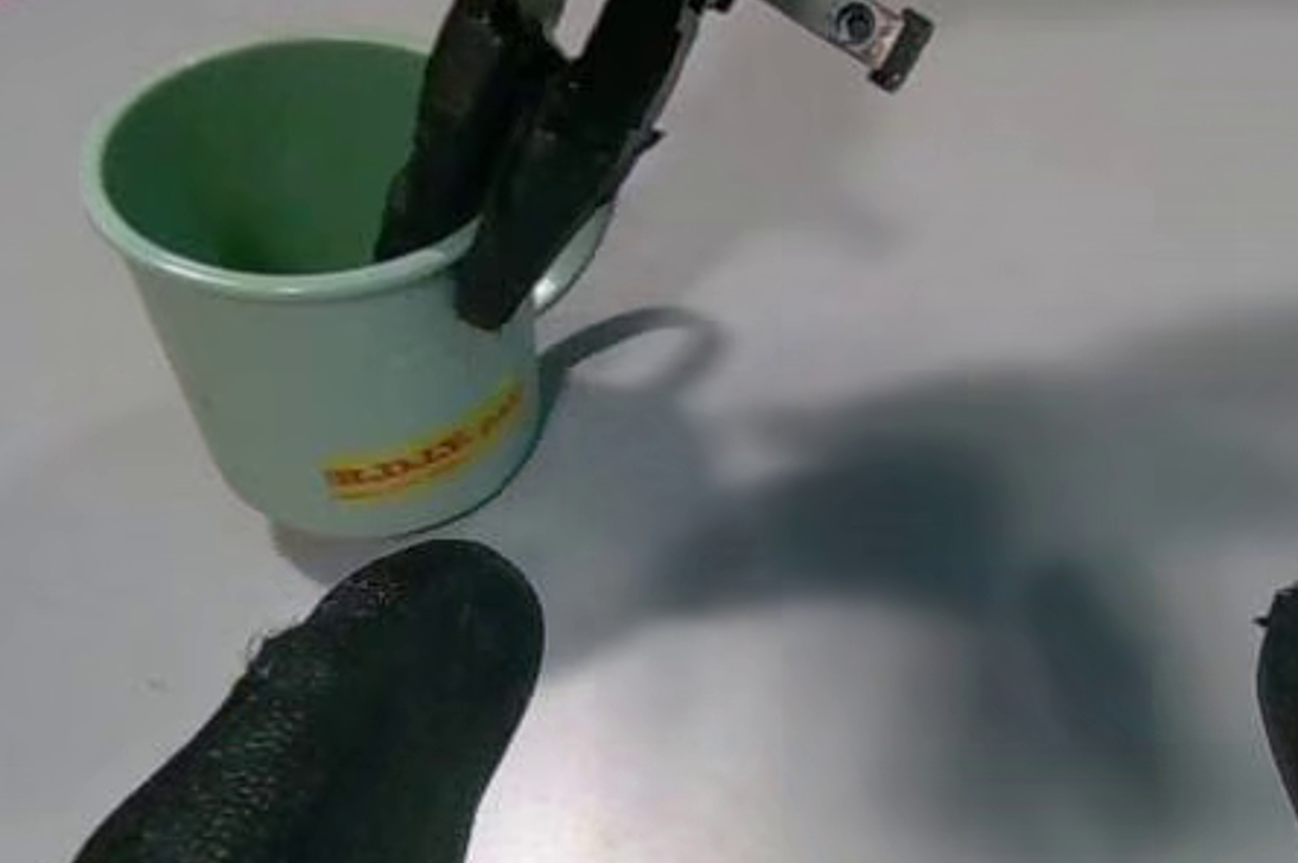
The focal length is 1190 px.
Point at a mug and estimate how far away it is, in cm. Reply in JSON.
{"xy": [313, 304], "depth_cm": 20.7}
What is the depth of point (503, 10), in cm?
19.7
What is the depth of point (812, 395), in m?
0.295
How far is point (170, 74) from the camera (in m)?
0.230
